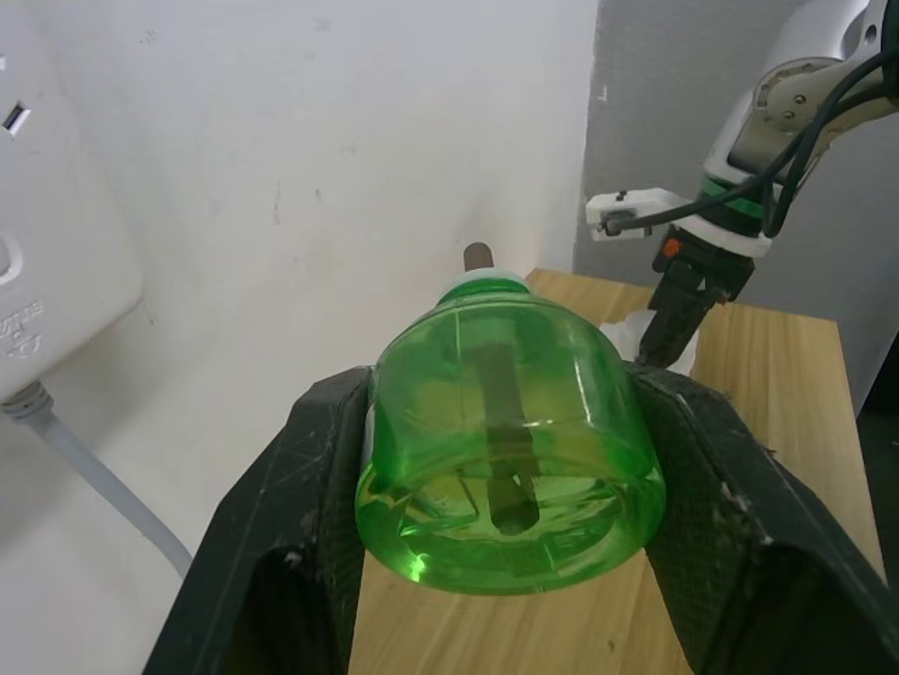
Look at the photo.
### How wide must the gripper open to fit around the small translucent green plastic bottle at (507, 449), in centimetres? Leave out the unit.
3.8

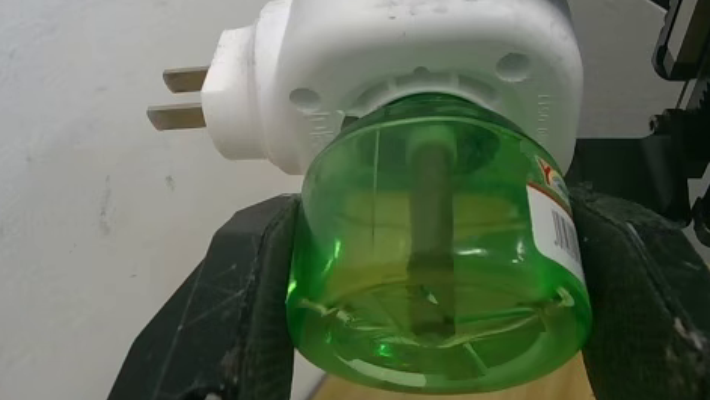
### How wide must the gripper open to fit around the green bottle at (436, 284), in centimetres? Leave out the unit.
3.8

